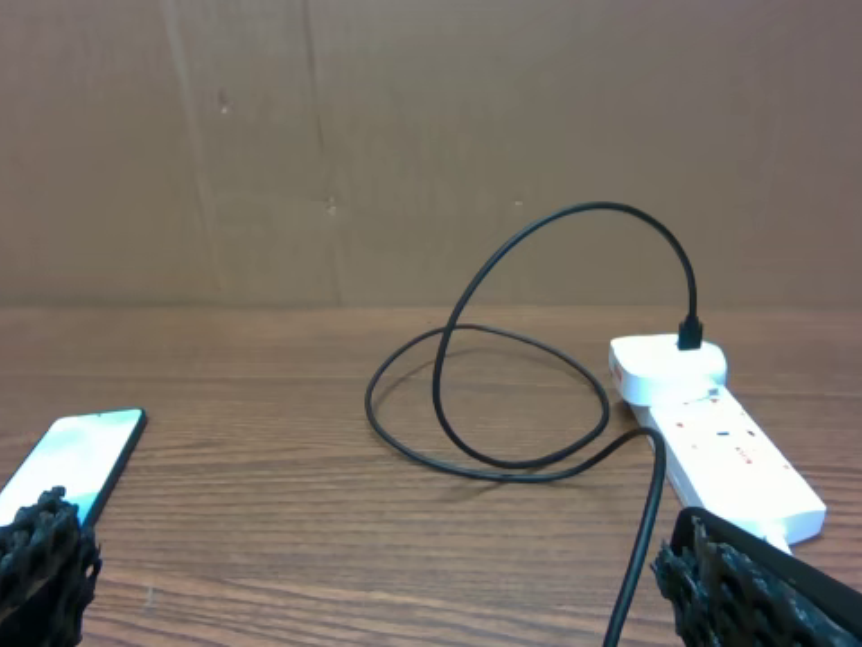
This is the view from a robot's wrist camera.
1. Relative to where the hand is now, is the phone left or right?
Left for the phone.
2. how far do I still have to push forward to be even with the phone
26.7 centimeters or so.
